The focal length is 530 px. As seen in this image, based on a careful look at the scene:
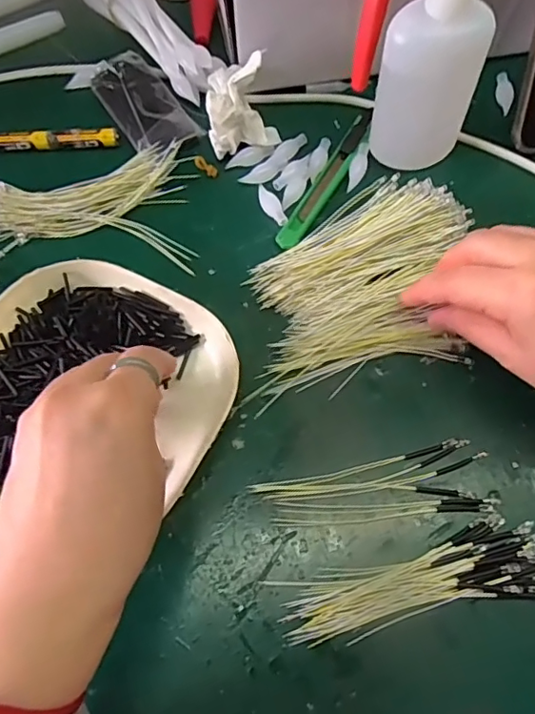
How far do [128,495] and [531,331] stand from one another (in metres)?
0.178

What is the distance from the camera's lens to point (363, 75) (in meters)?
0.318

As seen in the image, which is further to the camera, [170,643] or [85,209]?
[85,209]

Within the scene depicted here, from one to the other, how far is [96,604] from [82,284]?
0.597 feet

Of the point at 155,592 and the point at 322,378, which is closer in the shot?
the point at 155,592

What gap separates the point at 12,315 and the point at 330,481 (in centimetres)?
19.3

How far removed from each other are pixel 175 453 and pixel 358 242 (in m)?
0.153

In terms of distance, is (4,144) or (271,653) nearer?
(271,653)

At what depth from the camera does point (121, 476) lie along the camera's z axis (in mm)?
194

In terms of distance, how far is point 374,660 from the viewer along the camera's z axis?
0.750ft

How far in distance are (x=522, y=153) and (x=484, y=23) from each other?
0.089 metres

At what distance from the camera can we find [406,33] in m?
0.278

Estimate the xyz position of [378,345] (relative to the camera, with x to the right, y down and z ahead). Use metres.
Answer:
(0.061, -0.006, 0.290)

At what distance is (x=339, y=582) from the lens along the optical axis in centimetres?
24.1

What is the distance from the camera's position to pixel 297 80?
35.7 centimetres

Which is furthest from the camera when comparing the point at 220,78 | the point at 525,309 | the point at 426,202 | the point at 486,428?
the point at 220,78

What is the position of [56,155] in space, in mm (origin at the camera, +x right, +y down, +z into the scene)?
(-136, -129, 357)

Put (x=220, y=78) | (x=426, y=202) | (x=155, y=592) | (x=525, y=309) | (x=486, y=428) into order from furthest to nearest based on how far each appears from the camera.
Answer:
(x=220, y=78) → (x=426, y=202) → (x=486, y=428) → (x=155, y=592) → (x=525, y=309)

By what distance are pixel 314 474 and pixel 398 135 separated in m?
0.210

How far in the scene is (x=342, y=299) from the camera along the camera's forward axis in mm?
290

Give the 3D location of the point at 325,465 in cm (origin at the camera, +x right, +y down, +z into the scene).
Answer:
(2.9, 5.5, 26.7)

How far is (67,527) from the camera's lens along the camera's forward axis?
18.6 cm

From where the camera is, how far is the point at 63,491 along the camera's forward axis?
189 mm
